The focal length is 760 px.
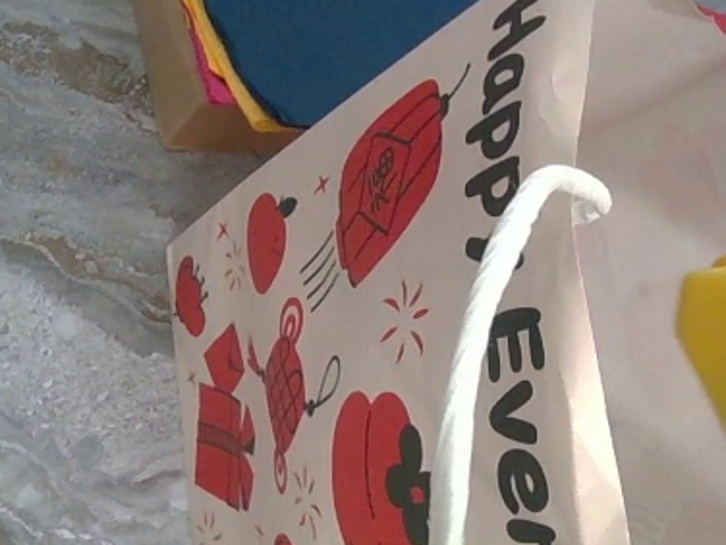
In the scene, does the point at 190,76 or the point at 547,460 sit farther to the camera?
the point at 190,76

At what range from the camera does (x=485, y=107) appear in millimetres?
169

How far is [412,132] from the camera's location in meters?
0.192

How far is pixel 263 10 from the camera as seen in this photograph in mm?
376

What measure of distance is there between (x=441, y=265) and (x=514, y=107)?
0.039 metres

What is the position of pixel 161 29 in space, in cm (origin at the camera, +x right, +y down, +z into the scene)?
(-9.3, -11.2, 36.5)

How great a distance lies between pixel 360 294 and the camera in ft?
0.684

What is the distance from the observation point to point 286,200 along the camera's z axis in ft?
0.844

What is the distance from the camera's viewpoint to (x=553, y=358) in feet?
0.450

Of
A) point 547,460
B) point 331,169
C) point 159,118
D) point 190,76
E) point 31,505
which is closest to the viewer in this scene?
point 547,460

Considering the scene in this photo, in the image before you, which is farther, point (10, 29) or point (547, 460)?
point (10, 29)

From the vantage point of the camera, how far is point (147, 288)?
1.202 feet

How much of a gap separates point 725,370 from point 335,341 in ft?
0.365

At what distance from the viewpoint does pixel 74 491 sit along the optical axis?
32.6 cm

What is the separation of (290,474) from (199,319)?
4.40 inches

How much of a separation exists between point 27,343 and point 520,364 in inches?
10.05

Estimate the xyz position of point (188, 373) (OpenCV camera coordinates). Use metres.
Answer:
(-0.079, 0.047, 0.352)

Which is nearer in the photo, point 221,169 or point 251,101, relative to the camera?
point 251,101

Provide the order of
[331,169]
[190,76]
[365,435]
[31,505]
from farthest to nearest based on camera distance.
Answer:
[190,76]
[31,505]
[331,169]
[365,435]

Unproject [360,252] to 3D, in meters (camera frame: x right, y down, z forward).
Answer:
(0.000, -0.005, 0.210)

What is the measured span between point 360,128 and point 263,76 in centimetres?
14.9

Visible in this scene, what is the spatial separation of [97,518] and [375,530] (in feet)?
0.574

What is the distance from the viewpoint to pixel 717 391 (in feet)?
0.471
